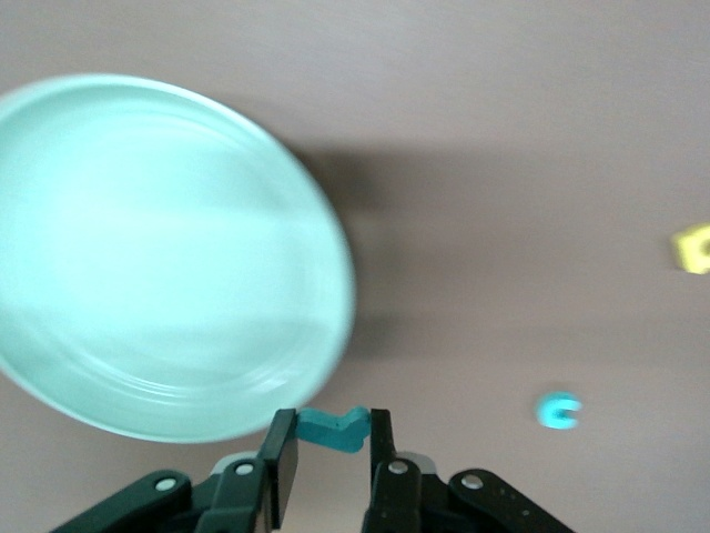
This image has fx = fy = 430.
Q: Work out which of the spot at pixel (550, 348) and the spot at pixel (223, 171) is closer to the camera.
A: When the spot at pixel (550, 348) and the spot at pixel (223, 171) are compared by distance to the camera, the closer is the spot at pixel (223, 171).
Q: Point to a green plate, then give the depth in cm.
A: (133, 268), 23.2 centimetres
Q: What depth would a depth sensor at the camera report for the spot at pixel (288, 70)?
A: The distance from the camera to the spot at pixel (288, 70) is 20.1 centimetres.
